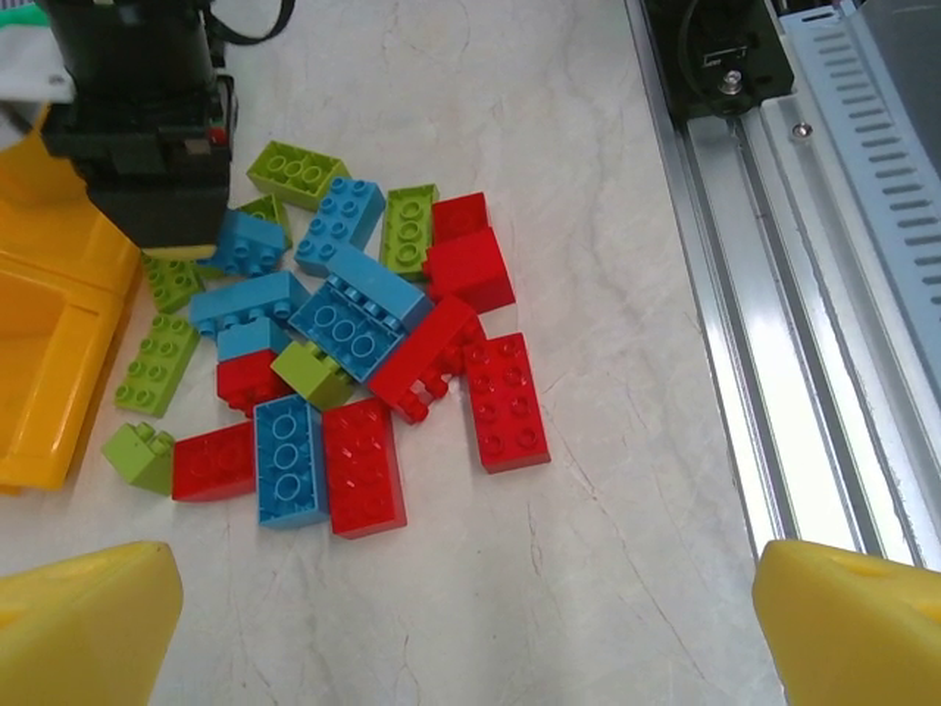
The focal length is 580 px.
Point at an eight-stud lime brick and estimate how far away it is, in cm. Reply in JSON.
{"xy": [165, 353], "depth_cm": 34.9}
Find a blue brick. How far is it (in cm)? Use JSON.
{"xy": [288, 434], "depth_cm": 29.4}
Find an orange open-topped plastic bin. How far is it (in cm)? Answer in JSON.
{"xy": [50, 361], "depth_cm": 32.5}
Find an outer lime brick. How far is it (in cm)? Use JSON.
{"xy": [299, 175], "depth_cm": 37.8}
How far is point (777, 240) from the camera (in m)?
0.302
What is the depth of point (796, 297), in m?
0.287
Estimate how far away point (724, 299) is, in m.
0.295
